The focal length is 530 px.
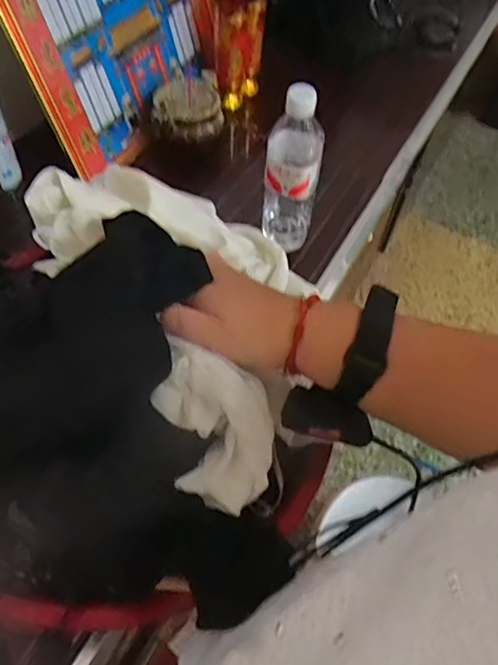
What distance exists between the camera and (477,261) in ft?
6.518

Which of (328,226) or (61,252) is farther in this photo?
(328,226)

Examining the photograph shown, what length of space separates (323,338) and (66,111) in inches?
21.94

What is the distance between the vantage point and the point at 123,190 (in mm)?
518

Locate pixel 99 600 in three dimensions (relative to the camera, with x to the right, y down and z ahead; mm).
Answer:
(-109, 196, 390)

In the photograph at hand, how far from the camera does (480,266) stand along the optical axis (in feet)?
6.522

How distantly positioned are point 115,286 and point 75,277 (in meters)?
0.030

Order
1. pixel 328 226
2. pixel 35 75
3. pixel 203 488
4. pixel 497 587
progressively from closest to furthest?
1. pixel 497 587
2. pixel 203 488
3. pixel 35 75
4. pixel 328 226

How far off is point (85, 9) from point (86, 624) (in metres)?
0.748

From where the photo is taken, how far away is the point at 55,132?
0.738 meters

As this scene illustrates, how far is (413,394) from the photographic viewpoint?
1.252 feet

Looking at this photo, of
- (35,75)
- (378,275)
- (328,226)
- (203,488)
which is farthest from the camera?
(378,275)

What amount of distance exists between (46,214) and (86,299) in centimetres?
8.8

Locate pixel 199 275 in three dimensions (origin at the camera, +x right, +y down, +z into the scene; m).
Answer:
(-0.037, -0.043, 0.405)

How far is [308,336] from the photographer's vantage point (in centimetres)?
39.0

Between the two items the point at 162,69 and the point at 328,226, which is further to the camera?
the point at 328,226

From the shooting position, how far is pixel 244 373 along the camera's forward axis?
0.386 meters

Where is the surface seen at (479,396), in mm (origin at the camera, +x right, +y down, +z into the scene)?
(159, 44, 368)

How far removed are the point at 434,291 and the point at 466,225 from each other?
437 millimetres

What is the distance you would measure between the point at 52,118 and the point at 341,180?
0.656m

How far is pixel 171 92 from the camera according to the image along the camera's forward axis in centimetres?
84.0

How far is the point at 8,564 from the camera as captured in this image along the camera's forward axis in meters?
0.387

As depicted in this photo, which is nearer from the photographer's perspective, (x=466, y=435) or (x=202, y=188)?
(x=466, y=435)
